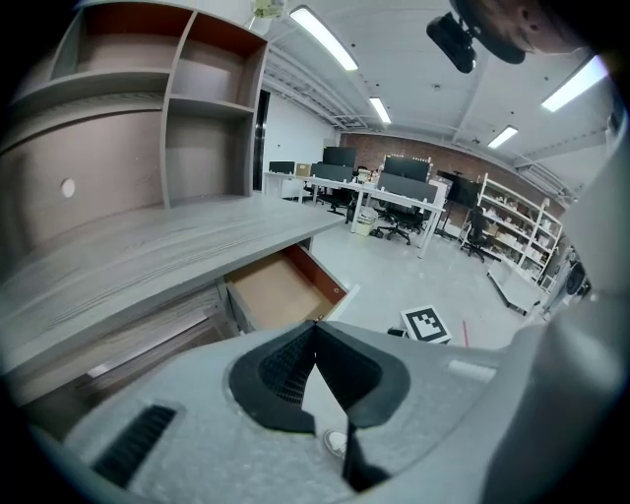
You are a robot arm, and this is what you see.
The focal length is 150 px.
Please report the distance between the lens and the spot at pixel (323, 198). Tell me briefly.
Somewhere near 2.890 metres.
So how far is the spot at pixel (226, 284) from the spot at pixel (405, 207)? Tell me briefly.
Best guess: 2.941 metres.
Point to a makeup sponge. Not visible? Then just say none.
none
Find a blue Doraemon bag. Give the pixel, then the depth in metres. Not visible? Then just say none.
none
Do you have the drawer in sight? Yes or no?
yes
